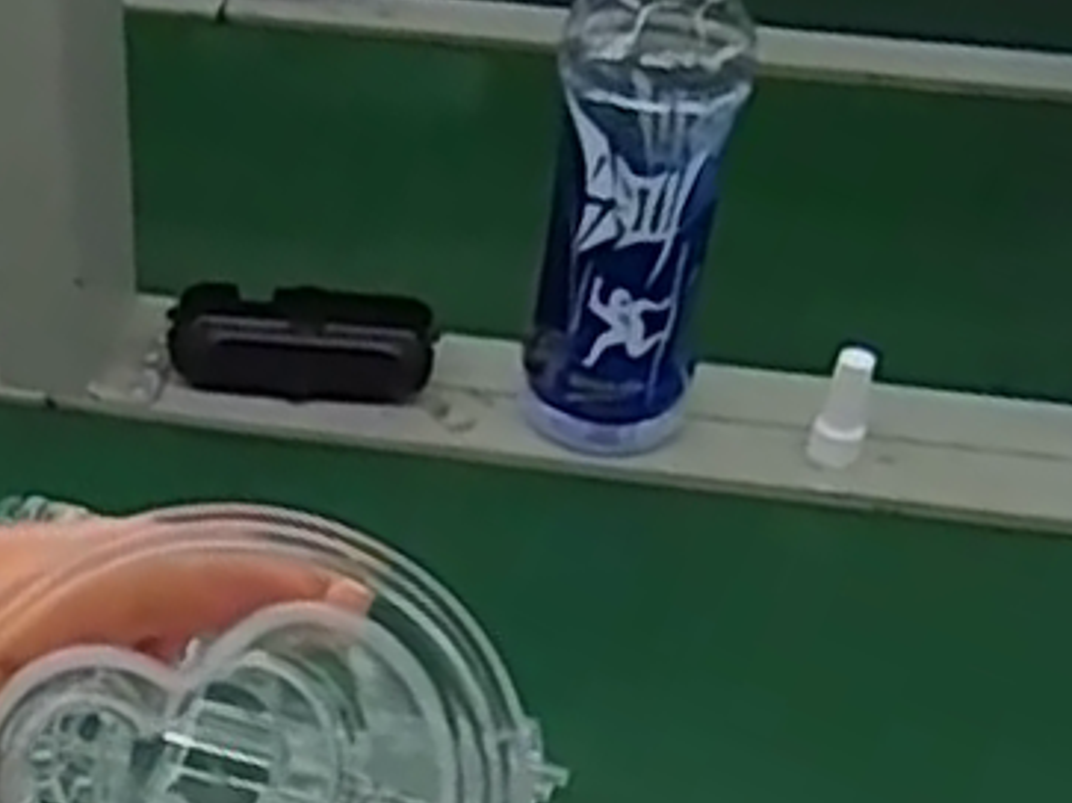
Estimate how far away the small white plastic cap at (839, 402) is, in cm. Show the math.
Edge pixels: (869, 349), (824, 468)
Actual size ≈ 5.1 cm
Apparent size = sqrt((869 - 824)^2 + (468 - 349)^2) = 127 px
Focal length ≈ 1810 px
Depth = focal length * actual size / apparent size = 1810 * 5.1 / 127 = 72.7 cm
